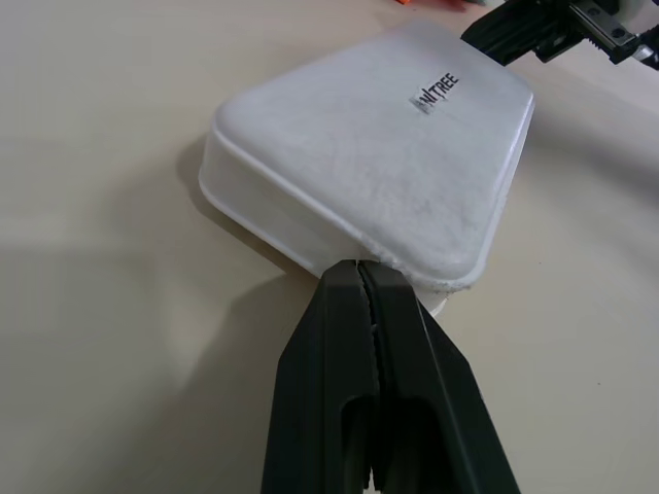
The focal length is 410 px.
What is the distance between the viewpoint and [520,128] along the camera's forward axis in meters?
0.160

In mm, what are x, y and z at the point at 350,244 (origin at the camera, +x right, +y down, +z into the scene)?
(5, -1, 95)

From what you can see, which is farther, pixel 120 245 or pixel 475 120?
pixel 475 120

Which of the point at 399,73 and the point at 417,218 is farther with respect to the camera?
the point at 399,73

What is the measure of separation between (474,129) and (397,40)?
0.058m

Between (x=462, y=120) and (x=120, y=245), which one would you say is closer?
(x=120, y=245)

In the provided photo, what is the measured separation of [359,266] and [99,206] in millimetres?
73

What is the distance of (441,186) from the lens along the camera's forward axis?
0.365ft

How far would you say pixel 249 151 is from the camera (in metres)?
0.098

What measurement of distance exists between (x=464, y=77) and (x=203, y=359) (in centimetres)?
15.2

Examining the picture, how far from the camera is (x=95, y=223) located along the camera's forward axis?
105mm

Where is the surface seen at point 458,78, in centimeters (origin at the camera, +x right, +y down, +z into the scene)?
(5.3, -7.0, 16.6)

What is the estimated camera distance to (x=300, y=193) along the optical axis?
95 mm

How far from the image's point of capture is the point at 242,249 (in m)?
0.116

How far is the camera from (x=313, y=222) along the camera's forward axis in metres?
0.096

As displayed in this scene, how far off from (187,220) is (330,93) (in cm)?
5.8

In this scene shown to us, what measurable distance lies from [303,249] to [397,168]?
3.5 cm

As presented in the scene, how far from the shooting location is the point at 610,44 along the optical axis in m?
0.197

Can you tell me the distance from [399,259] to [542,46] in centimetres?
19.3

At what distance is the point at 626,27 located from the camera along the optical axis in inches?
7.71

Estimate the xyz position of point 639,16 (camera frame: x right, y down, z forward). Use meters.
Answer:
(0.151, -0.113, 0.195)
